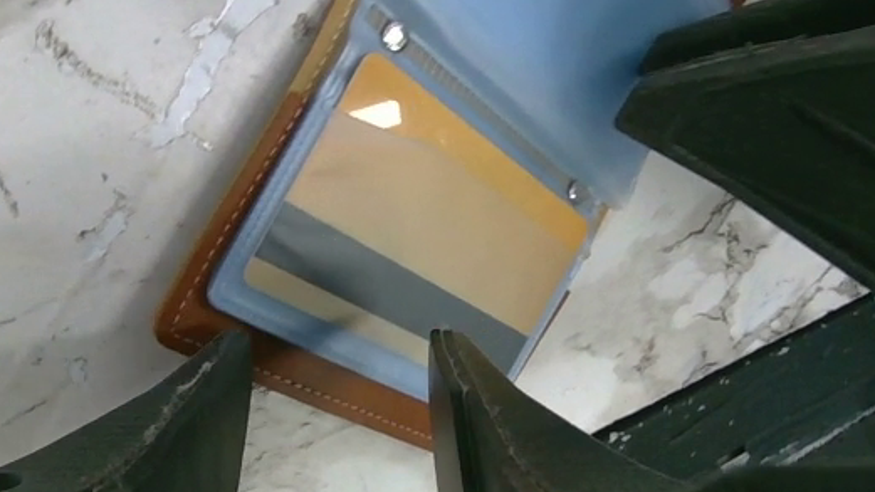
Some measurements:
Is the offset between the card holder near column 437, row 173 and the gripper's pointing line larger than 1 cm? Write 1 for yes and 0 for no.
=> 1
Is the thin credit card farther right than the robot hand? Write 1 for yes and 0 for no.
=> 1
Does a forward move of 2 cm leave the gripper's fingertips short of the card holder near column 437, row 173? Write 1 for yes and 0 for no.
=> 1
